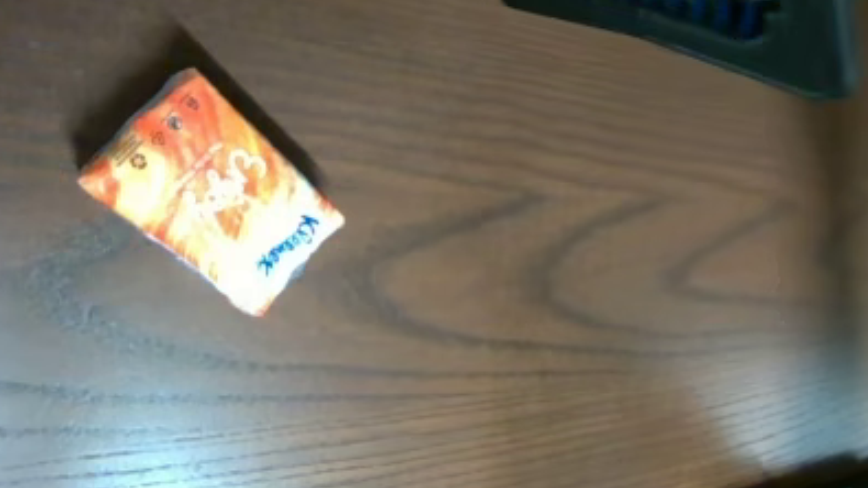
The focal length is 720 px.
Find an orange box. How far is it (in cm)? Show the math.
Pixel: (190, 174)
Edges: (130, 120), (293, 273)
Size in pixels = √((293 - 130)² + (273 - 120)²) = 224 px
Real size ≈ 7.3 cm
Depth = focal length · real size / size in pixels = 720 · 7.3 / 224 = 23.5 cm
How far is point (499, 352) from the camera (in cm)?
35.4
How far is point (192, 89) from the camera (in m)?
0.229
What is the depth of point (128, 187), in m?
0.226
